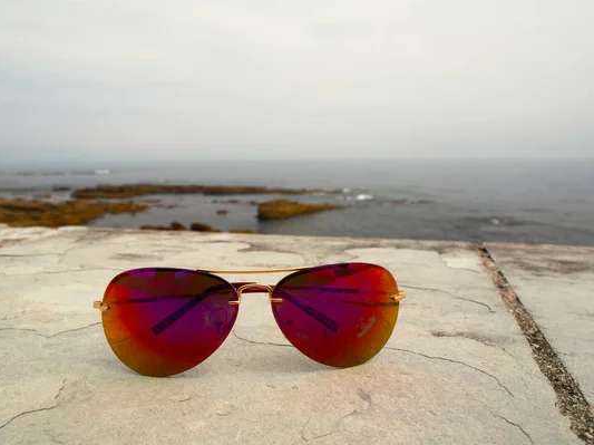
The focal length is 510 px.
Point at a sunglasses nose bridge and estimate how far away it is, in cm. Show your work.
Location: (254, 290)
Edge pixels: (236, 292), (281, 298)
Apparent size = √((281 − 236)² + (298 − 292)²) = 45 px
Physical size ≈ 2.1 cm
Depth = focal length × physical size ÷ apparent size = 510 × 2.1 ÷ 45 = 23.8 cm
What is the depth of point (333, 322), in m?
0.23
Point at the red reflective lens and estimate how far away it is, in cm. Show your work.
Location: (338, 311)
Edge pixels: (273, 312), (398, 310)
Apparent size = √((398 − 273)² + (312 − 310)²) = 125 px
Physical size ≈ 5.8 cm
Depth = focal length × physical size ÷ apparent size = 510 × 5.8 ÷ 125 = 23.7 cm
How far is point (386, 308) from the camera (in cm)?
23.8
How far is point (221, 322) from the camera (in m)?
0.24
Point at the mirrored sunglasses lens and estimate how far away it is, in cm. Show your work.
Location: (167, 318)
Edge pixels: (104, 327), (237, 309)
Apparent size = √((237 − 104)² + (327 − 309)²) = 134 px
Physical size ≈ 6.1 cm
Depth = focal length × physical size ÷ apparent size = 510 × 6.1 ÷ 134 = 23.2 cm
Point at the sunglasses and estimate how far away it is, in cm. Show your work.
Location: (212, 302)
Edge pixels: (103, 320), (397, 307)
Apparent size = √((397 − 103)² + (320 − 307)²) = 294 px
Physical size ≈ 13.6 cm
Depth = focal length × physical size ÷ apparent size = 510 × 13.6 ÷ 294 = 23.6 cm
